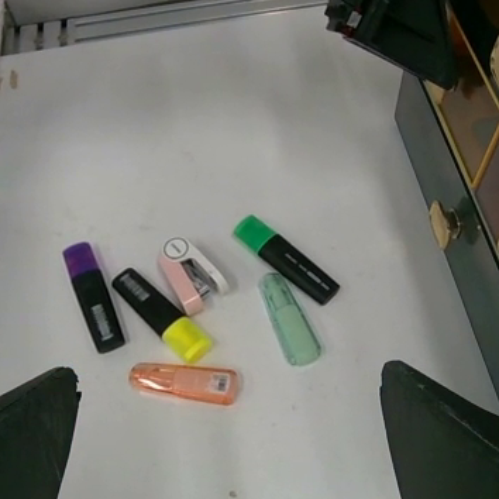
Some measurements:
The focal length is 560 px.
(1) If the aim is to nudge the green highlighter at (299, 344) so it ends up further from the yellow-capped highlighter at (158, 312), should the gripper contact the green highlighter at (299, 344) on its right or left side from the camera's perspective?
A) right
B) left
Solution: B)
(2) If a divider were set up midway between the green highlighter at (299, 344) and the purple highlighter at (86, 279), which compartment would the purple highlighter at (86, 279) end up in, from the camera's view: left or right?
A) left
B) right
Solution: A)
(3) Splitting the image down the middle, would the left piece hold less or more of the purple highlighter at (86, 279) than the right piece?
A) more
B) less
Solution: A)
